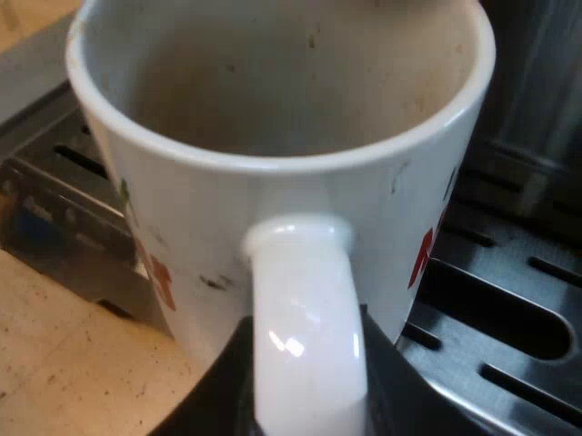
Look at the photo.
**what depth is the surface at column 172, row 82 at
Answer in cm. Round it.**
15

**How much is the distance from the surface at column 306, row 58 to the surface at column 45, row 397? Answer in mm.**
175

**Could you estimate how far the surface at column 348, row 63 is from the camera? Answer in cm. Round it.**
16

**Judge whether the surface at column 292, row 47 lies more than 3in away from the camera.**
Yes.

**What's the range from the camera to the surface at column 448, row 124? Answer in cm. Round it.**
10

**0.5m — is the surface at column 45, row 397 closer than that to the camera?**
Yes.

